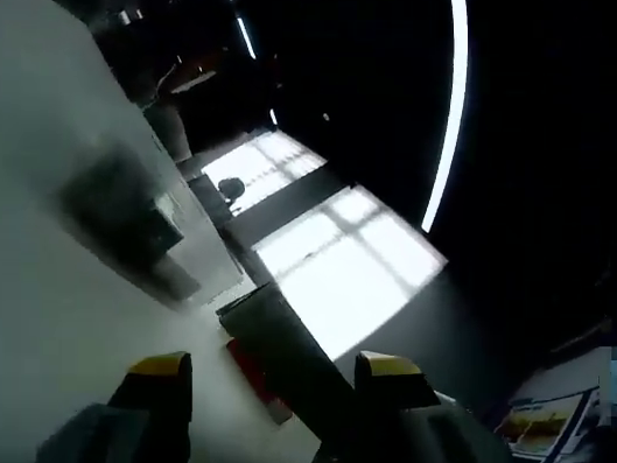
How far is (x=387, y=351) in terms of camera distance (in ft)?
7.13

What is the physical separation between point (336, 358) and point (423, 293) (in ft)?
3.90

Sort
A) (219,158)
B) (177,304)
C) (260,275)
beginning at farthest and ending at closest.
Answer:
1. (219,158)
2. (260,275)
3. (177,304)

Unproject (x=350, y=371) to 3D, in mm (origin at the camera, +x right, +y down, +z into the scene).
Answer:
(447, 1357, 2119)

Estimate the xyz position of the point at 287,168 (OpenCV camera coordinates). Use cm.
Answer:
(-34.2, -106.5, 407.4)

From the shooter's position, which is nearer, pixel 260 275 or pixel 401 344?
pixel 401 344

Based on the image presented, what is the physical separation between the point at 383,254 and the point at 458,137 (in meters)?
1.72

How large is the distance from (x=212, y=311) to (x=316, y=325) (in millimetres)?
2321

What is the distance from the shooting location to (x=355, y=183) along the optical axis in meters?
3.61

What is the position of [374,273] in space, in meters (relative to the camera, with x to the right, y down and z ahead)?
(0.777, 0.478, 2.765)

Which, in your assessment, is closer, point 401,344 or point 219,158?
point 401,344

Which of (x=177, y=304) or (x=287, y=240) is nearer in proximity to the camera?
(x=177, y=304)

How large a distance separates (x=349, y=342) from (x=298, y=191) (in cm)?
226.5

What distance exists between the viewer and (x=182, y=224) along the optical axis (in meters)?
0.21

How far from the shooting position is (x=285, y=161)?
4196 mm

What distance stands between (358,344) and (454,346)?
105.2 cm

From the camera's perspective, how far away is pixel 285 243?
322.4 cm

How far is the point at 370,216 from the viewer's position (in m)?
3.28

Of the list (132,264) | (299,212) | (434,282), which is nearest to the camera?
(132,264)

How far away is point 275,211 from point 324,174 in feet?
3.32

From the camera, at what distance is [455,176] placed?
2.25 metres

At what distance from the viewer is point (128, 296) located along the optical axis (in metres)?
0.15

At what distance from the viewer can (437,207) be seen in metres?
2.19
